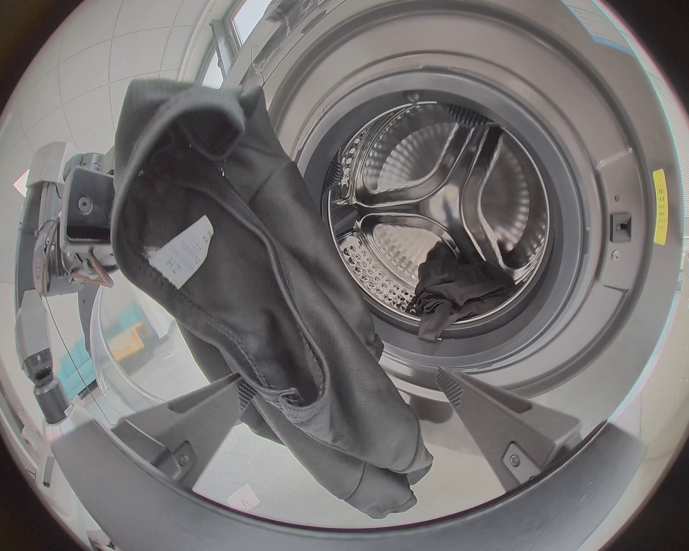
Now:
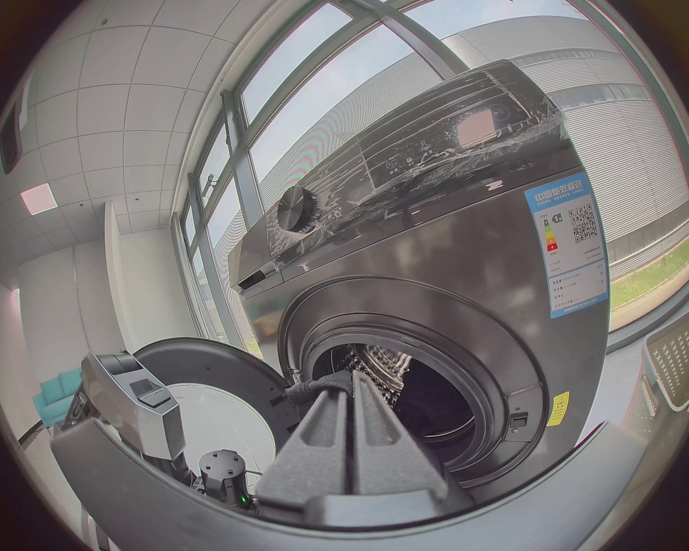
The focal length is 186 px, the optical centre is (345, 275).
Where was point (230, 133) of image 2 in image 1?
[223, 57]
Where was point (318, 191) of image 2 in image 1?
out of view
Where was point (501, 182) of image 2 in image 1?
out of view
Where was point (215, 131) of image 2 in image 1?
[206, 61]
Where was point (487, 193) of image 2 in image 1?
out of view
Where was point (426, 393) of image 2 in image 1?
[451, 275]
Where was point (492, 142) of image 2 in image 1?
out of view
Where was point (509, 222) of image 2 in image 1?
out of view
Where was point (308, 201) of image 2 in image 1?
out of view
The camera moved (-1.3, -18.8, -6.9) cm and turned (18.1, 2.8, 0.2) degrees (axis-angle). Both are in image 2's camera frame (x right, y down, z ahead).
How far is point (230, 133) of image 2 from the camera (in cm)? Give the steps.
In image 1: (223, 57)
Lens distortion: too large to triangulate
Estimated depth ≈ 127.1 cm
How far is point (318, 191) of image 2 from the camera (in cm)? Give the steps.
In image 1: out of view, so can't triangulate
Estimated depth ≈ 21.0 cm
